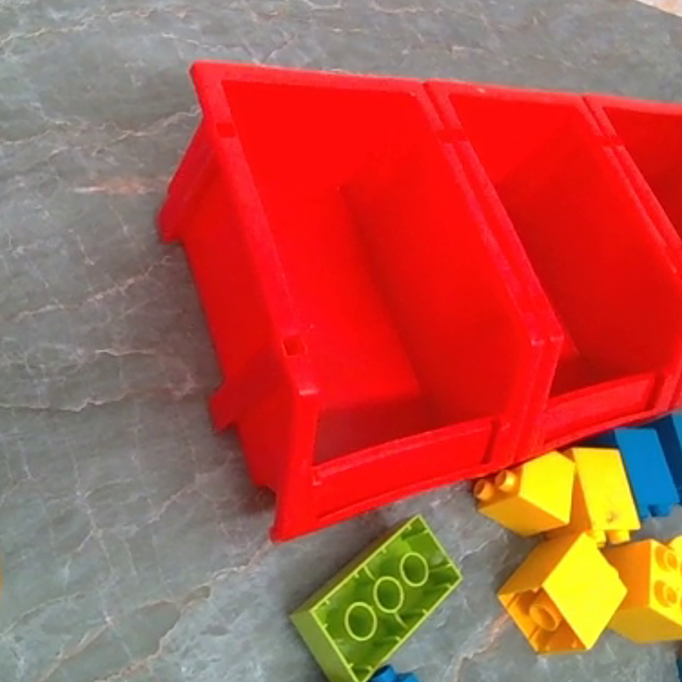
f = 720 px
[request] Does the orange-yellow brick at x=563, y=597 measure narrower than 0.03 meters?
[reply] no
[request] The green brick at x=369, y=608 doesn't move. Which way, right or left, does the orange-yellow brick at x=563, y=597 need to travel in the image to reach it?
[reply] left
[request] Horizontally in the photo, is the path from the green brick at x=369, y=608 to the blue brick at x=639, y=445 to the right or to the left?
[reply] right
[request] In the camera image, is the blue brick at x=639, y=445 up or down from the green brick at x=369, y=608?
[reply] up
